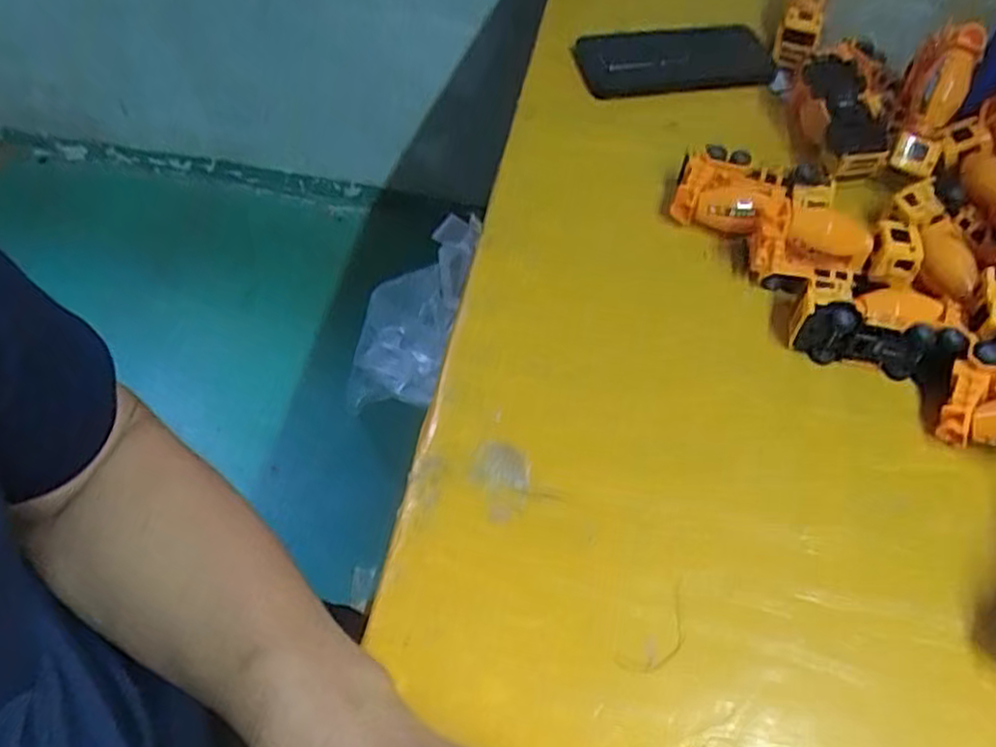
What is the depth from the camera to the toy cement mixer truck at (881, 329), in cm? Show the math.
Edge pixels: (804, 314), (968, 350)
True size across the view ≈ 10.5 cm
Size in the image = √((968 - 804)² + (350 - 314)²) = 168 px
Focal length ≈ 740 px
Depth = focal length · true size / size in the image = 740 · 10.5 / 168 = 46.2 cm
